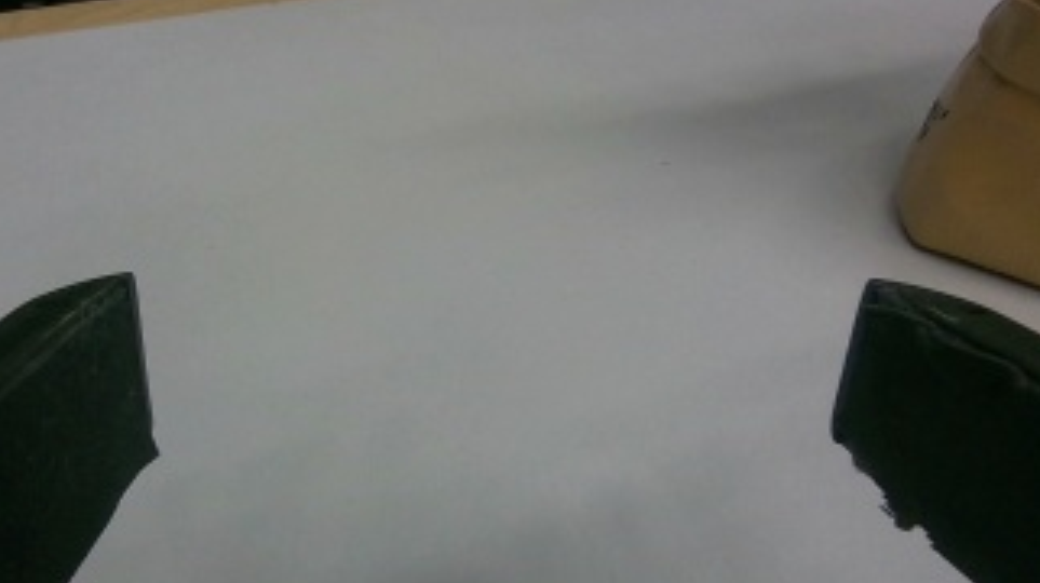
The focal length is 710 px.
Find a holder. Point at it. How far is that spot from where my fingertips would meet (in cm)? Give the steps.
Where the fingertips would meet: at (484, 322), depth ≈ 11.4 cm
Holder: at (1018, 163), depth ≈ 19.5 cm
Forward = object depth − fingertip depth = 19.5 − 11.4 = 8.1 cm
Right of the fingertips ≈ 15.6 cm
Down from the fingertips ≈ -3.9 cm
Straight-line distance = √(forward² + right² + down²) = √(8.1² + 15.6² + (-3.9)²) = 18.0 cm
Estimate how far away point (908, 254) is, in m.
0.228
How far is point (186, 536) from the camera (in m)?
0.160
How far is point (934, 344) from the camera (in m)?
0.068
